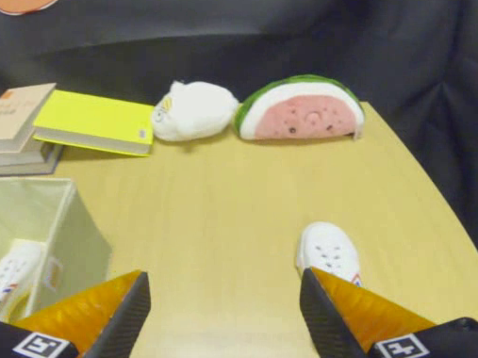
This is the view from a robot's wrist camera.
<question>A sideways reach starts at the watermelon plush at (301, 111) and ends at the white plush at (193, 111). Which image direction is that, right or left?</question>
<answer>left</answer>
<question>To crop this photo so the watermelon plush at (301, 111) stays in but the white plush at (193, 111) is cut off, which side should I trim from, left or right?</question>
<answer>left</answer>
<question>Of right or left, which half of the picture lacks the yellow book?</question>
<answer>right</answer>
